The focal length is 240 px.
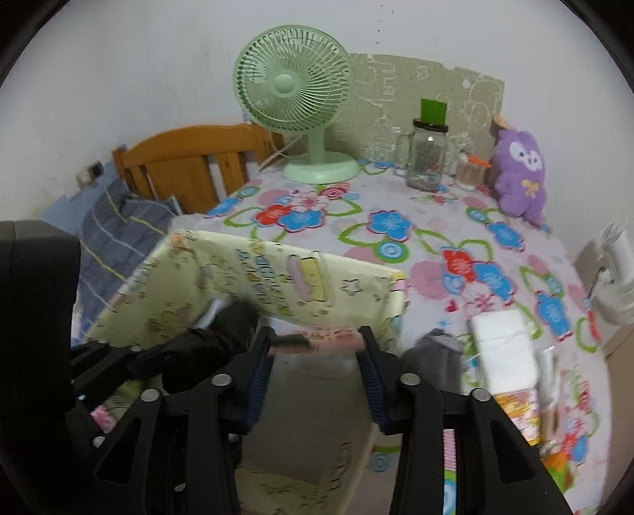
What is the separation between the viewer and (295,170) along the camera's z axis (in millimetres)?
492

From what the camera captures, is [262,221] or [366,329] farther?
[262,221]

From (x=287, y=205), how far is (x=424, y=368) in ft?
1.109

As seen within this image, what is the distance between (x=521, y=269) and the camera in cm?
26.6

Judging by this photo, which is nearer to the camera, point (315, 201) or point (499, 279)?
point (499, 279)

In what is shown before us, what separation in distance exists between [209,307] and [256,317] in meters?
0.072

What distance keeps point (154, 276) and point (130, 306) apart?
34 mm

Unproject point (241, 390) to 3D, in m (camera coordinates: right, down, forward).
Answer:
(-0.025, 0.040, 0.073)

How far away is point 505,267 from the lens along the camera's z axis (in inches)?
10.73

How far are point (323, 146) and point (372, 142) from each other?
146 millimetres

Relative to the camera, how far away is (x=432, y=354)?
166 mm

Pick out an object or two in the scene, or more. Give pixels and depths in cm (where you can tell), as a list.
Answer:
- mint green desk fan (295, 95): 31.6 cm
- white tissue pack (503, 349): 16.9 cm
- beige patterned board (460, 95): 36.7 cm
- glass mug jar (428, 159)
- purple plush toy (521, 170)
- pink wipes pack (317, 339): 10.8 cm

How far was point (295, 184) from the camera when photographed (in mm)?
473

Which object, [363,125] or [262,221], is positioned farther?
[363,125]

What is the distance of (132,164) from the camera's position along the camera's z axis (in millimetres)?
818

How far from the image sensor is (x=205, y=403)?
0.064 m

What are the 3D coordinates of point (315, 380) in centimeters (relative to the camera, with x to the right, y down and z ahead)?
(0.0, 8.7, 18.2)

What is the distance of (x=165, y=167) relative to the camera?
2.531ft
